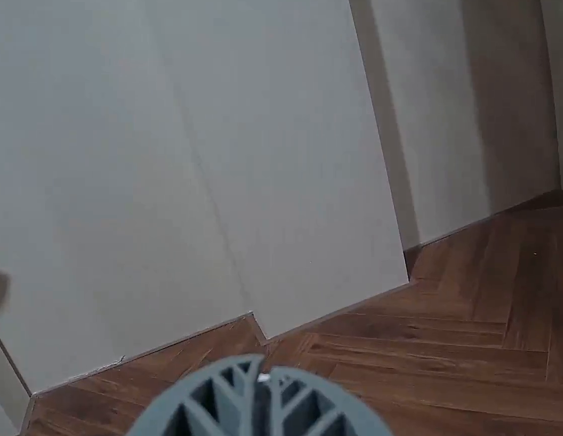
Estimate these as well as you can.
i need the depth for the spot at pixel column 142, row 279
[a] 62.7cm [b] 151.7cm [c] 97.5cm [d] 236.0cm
[b] 151.7cm
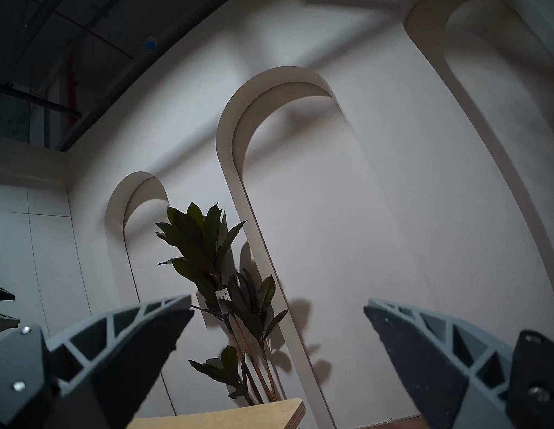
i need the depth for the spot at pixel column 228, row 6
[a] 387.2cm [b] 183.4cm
[b] 183.4cm
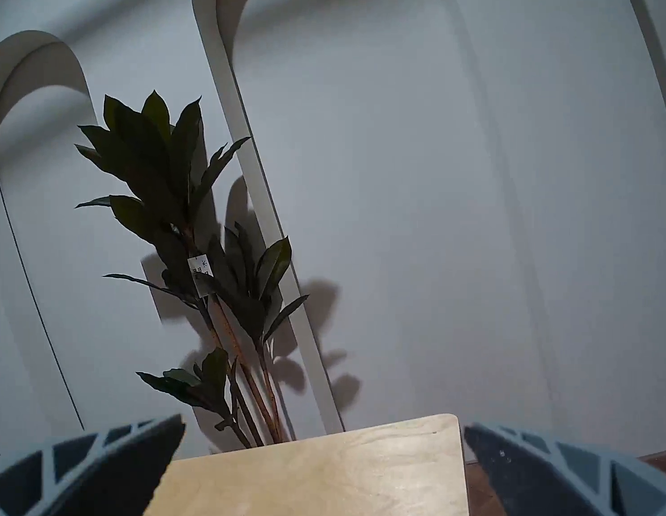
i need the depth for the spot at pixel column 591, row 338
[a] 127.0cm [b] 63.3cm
[a] 127.0cm
